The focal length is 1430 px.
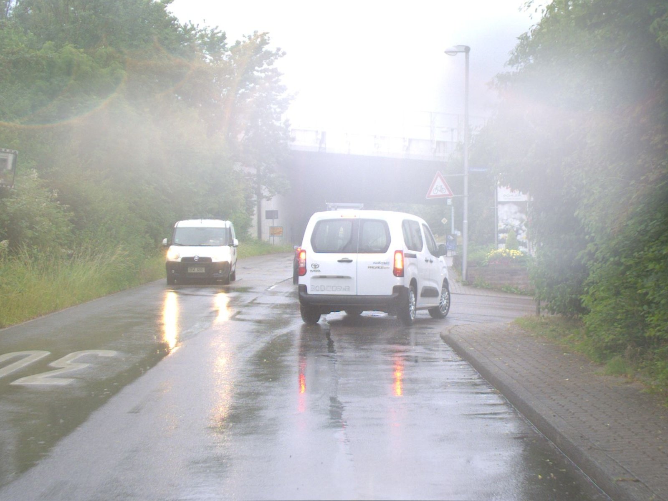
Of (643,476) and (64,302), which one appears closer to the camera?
(643,476)

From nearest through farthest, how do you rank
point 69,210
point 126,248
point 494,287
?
point 69,210 → point 126,248 → point 494,287

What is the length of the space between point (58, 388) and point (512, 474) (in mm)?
5965

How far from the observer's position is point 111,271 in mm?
32593

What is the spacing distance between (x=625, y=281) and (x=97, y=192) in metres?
22.3

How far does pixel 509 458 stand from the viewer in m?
9.52

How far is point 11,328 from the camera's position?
2140 centimetres

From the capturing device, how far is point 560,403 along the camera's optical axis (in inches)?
446

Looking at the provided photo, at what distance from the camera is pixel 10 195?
2793cm

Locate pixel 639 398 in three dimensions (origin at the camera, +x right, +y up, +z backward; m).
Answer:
(2.43, -1.17, -11.36)

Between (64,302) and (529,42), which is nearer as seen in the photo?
(529,42)

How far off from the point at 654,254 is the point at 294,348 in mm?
10258

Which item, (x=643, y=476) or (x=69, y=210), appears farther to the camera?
(x=69, y=210)

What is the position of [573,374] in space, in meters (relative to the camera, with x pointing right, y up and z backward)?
(2.25, -1.15, -13.37)

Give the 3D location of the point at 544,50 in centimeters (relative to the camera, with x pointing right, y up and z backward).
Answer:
(290, 273, -1964)

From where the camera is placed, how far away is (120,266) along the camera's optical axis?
32963mm

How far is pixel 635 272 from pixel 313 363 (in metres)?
8.39

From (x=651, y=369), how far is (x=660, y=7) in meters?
3.71

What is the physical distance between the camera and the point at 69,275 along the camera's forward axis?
28.1m

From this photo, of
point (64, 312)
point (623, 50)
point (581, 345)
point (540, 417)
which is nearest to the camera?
point (540, 417)

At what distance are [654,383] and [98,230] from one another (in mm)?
23772

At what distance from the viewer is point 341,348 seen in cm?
2197

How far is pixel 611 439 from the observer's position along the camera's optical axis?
939 cm
